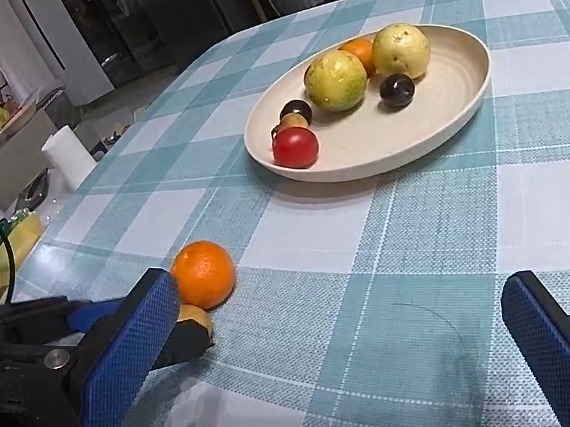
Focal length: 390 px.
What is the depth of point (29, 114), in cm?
102.3
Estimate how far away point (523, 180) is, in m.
0.201
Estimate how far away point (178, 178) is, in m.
0.350
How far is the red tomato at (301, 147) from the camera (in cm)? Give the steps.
Actual size ≈ 3.1 cm
Edges: (272, 147), (318, 147)
Size in pixels = 318 - 272 = 46 px
Distance = focal length · actual size / size in pixels = 390 · 3.1 / 46 = 26.3 cm
